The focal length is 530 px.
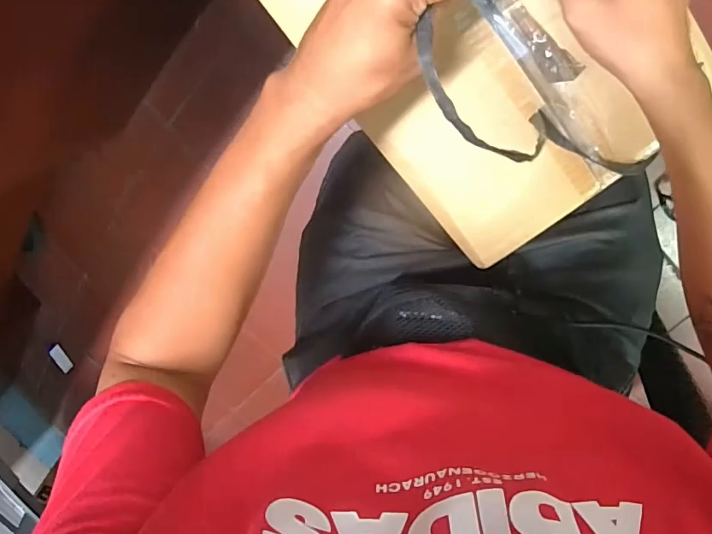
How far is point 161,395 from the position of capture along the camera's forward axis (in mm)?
296

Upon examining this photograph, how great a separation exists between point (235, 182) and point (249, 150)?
0.067ft

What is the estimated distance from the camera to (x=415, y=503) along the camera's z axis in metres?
0.249

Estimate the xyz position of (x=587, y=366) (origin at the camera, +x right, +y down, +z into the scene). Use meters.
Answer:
(0.217, 0.099, 0.459)

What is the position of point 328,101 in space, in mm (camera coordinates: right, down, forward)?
(-17, -92, 284)

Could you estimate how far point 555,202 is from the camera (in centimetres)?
43.9

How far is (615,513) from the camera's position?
0.708 feet

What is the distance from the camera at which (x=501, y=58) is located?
0.394 m

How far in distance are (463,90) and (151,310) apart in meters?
0.295

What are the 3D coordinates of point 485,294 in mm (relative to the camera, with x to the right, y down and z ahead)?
(113, 25, 453)

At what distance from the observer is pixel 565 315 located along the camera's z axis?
464mm

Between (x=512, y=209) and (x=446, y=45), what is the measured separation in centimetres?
15.7

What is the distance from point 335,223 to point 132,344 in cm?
29.2

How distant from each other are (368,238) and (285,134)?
261mm

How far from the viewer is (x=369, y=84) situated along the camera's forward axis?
11.03 inches

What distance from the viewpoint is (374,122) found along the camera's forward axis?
1.490ft

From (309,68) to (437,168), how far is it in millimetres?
198

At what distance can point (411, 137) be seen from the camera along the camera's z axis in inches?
17.51
